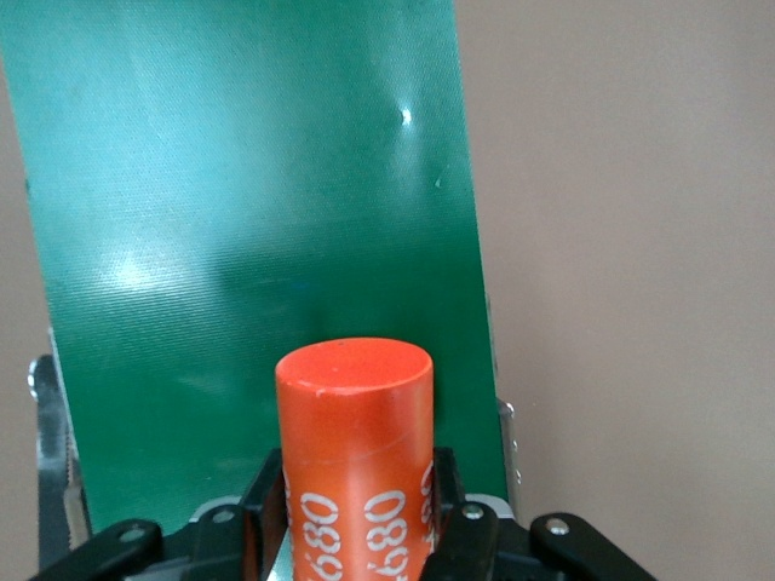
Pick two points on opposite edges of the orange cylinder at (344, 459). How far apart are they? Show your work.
True size ≈ 4.2 cm
Opposite edges: (283, 459), (432, 459)
Size in pixels = 432 − 283 = 149 px
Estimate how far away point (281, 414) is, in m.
0.128
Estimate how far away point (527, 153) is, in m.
0.251
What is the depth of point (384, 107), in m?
0.167
